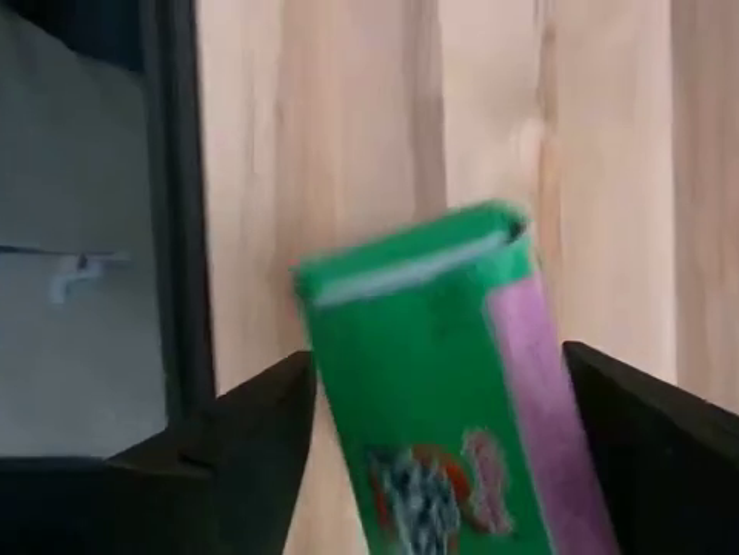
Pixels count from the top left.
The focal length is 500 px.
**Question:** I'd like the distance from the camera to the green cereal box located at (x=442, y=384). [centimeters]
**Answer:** Roughly 6.9 centimeters.

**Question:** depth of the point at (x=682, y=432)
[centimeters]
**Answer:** 6.4 centimeters.

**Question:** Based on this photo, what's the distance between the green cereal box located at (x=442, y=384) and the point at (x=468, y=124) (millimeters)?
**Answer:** Straight line: 148 millimeters.

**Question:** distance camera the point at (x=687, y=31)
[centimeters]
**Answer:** About 18.4 centimeters from the camera.

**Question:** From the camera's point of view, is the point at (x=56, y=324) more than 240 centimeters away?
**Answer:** No.

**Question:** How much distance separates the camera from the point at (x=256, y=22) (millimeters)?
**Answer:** I'd estimate 199 millimeters.

